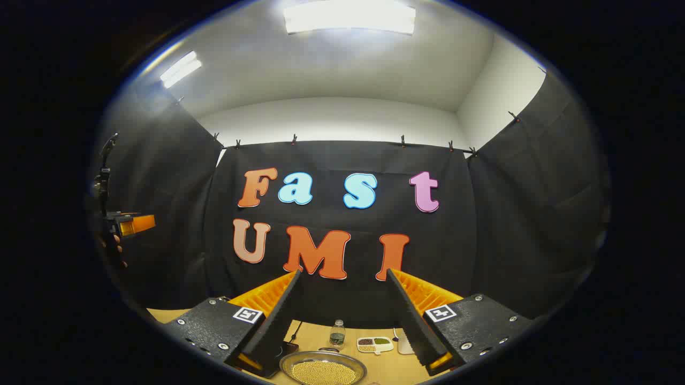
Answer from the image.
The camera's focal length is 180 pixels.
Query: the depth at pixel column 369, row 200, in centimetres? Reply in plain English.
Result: Relative to the camera, pixel column 369, row 200 sits at a depth of 88.7 centimetres.
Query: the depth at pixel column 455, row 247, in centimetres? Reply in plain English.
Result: Relative to the camera, pixel column 455, row 247 sits at a depth of 75.6 centimetres.
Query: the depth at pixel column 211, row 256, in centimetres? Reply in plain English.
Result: Relative to the camera, pixel column 211, row 256 sits at a depth of 82.2 centimetres.
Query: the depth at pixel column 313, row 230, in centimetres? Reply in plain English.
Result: Relative to the camera, pixel column 313, row 230 sits at a depth of 85.2 centimetres.
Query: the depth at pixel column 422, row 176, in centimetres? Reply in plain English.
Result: Relative to the camera, pixel column 422, row 176 sits at a depth of 91.1 centimetres.
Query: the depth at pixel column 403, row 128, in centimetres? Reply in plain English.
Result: Relative to the camera, pixel column 403, row 128 sits at a depth of 199.2 centimetres.
